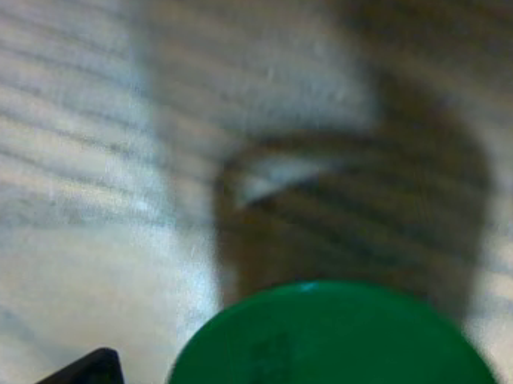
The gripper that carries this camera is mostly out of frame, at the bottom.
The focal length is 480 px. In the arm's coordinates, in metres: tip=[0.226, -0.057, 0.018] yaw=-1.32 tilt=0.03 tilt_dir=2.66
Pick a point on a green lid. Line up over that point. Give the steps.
Green lid: pixel (329, 381)
Where the gripper would land: (318, 366)
Error right in the picture ≈ 0.002 m
Error up in the picture ≈ -0.003 m
Picture right, in the arm's axes = (cos(yaw), sin(yaw)) = (cos(-1.32), sin(-1.32)) = (0.248, -0.969)
Picture up, in the arm's axes = (-sin(yaw), cos(yaw)) = (0.969, 0.248)
Move = error right * picture right + error up * picture up = 0.002 * (0.248, -0.969) + (-0.003) * (0.969, 0.248) = (-0.002, -0.003) m
Target = tip + move = (0.226, -0.057) + (-0.002, -0.003) = (0.224, -0.060) m
Length of the move = sqrt((-0.002)^2 + (-0.003)^2) = 0.004 m
Lined up to begin with (within 0.02 m)? 0.004 < 0.02, so yes
